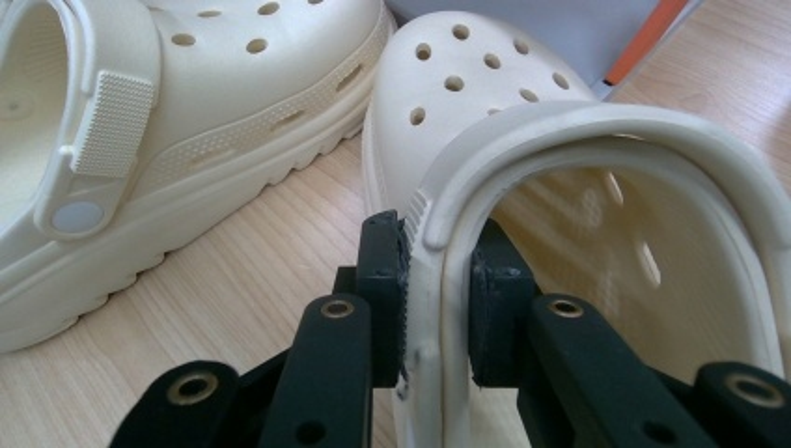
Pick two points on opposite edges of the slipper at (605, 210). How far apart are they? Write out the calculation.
Actual span ~ 7.6 cm
Edges: (407, 238), (778, 186)
Span in the image = sqrt((778 - 407)**2 + (238 - 186)**2) = 375 px
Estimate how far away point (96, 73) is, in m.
0.12
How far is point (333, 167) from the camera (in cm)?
21.4
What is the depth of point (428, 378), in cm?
8.4
